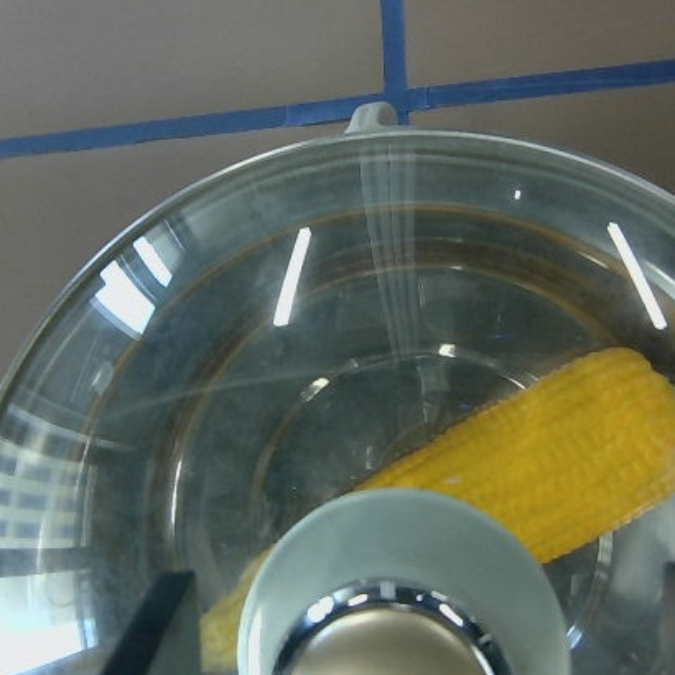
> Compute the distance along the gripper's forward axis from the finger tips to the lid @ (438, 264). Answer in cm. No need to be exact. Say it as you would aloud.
Ten centimetres.
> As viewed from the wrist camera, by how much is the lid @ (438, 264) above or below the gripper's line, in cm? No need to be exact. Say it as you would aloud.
Up by six centimetres.
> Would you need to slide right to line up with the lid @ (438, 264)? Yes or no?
Yes.
